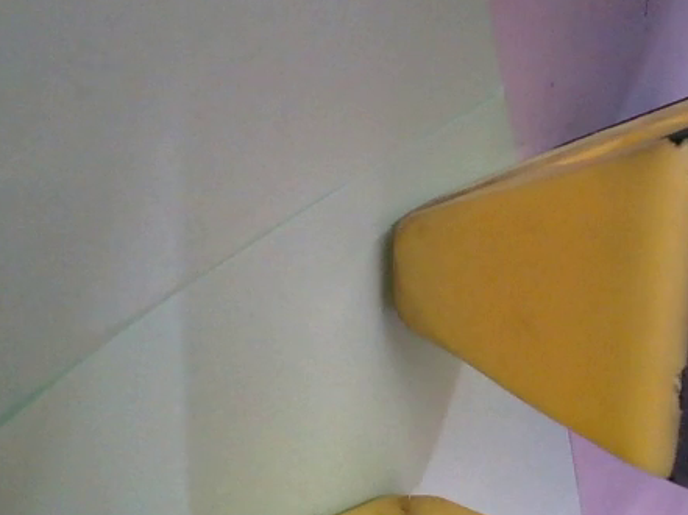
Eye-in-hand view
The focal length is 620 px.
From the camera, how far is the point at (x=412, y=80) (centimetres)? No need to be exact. 9
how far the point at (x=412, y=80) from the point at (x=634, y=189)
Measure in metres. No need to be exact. 0.04
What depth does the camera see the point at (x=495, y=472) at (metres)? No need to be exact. 0.11
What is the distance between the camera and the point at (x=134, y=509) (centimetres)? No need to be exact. 7
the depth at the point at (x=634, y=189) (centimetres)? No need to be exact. 6
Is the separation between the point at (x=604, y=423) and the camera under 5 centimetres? No.
